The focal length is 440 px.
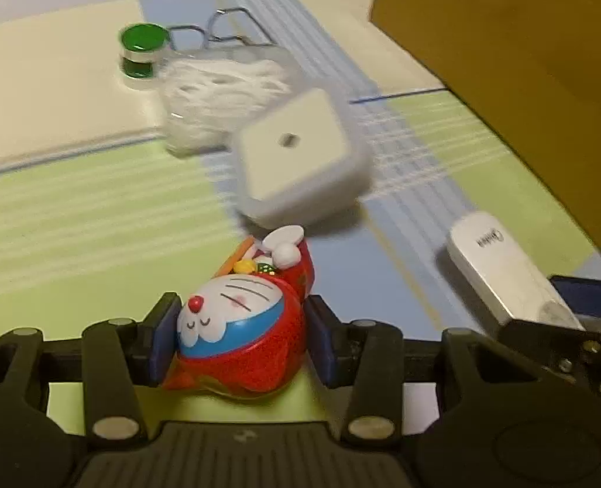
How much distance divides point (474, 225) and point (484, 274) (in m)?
0.028

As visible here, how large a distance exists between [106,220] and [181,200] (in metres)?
0.038

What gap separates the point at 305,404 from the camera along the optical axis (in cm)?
16.7

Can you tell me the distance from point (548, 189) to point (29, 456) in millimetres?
331

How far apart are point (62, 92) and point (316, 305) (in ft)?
0.686

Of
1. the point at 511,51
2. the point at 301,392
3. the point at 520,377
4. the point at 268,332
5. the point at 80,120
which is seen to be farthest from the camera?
the point at 511,51

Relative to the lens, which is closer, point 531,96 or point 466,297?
point 466,297

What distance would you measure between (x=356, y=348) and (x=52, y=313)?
0.417 ft

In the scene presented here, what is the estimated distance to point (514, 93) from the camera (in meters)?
0.273

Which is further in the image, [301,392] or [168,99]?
[168,99]

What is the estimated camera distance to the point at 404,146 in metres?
0.269

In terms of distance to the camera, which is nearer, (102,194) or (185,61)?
(102,194)

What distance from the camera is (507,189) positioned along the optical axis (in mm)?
273

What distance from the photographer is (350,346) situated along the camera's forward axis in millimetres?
108

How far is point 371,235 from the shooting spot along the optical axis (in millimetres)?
223

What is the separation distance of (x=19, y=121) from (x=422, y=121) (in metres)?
0.264

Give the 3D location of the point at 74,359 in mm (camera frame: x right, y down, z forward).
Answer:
(-52, 28, 90)

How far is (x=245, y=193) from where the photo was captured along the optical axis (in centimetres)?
19.4

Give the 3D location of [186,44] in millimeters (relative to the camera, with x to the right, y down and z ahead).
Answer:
(-79, -142, 280)

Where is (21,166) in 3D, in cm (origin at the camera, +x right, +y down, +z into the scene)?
(-14.6, -3.8, 19.3)

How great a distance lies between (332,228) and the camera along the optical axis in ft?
0.722

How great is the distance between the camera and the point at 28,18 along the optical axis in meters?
0.262

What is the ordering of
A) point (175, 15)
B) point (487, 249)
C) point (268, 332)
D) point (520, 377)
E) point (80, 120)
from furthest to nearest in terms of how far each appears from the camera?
1. point (175, 15)
2. point (80, 120)
3. point (487, 249)
4. point (268, 332)
5. point (520, 377)
